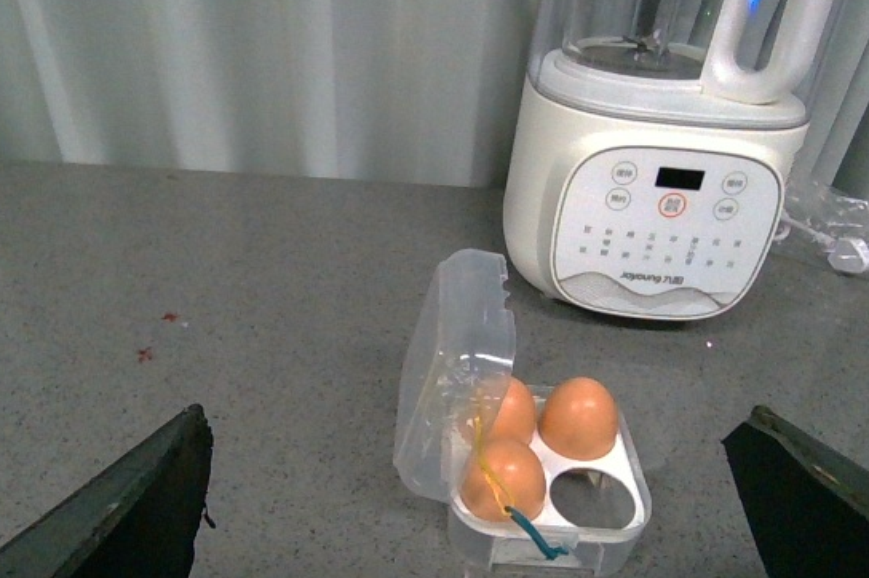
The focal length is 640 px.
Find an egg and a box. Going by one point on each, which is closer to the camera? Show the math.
Egg: pixel (579, 425), depth ~ 33.9 cm
Box: pixel (457, 366), depth ~ 24.1 cm
Depths: 24.1 < 33.9
Answer: box
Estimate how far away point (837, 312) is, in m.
0.546
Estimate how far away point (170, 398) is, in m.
0.414
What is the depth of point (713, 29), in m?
0.444
